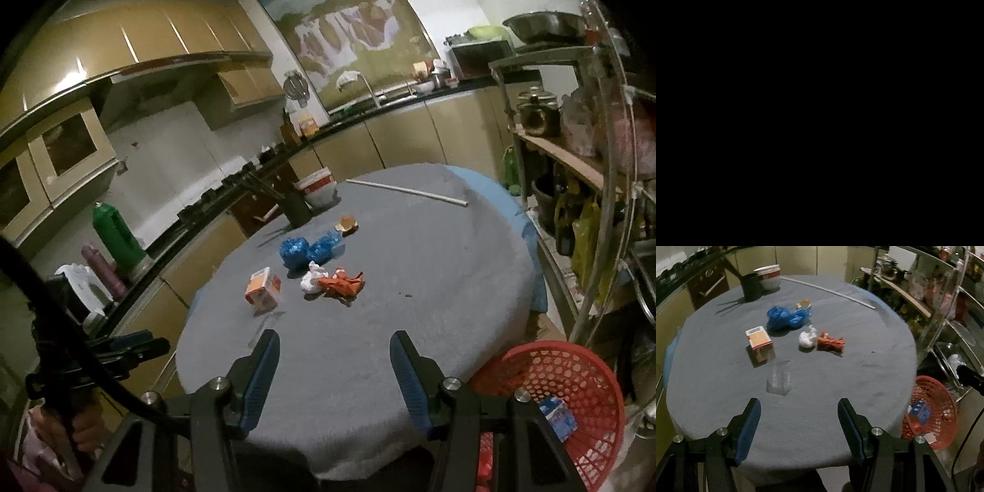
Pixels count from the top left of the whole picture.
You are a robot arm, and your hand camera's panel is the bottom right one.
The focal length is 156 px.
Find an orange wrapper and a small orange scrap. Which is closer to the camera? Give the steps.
Orange wrapper: at (830, 344), depth ≈ 37.3 cm
Small orange scrap: at (803, 304), depth ≈ 49.7 cm
Comparison: 37.3 < 49.7
Answer: orange wrapper
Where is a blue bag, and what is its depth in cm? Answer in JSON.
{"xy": [788, 316], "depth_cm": 40.8}
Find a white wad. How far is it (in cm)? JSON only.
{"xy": [806, 339], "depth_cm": 37.1}
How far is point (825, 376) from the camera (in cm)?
32.8
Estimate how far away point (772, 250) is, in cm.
129.0
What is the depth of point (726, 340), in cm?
42.1
